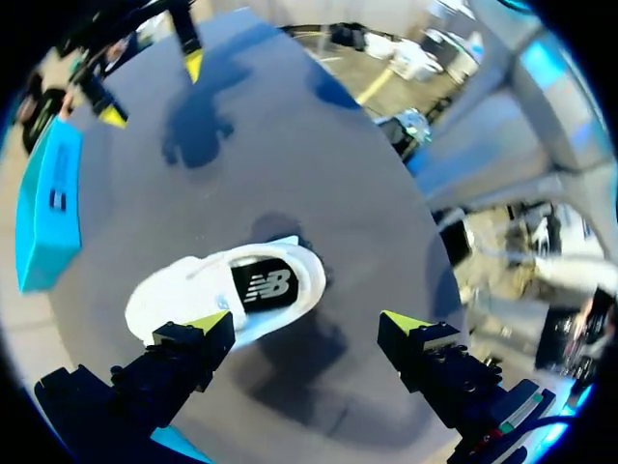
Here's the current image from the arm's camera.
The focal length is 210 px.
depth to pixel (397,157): 32 cm.
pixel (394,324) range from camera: 9 cm.
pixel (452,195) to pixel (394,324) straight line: 65 cm.
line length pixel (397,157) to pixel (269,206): 24 cm.
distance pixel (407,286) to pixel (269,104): 39 cm.
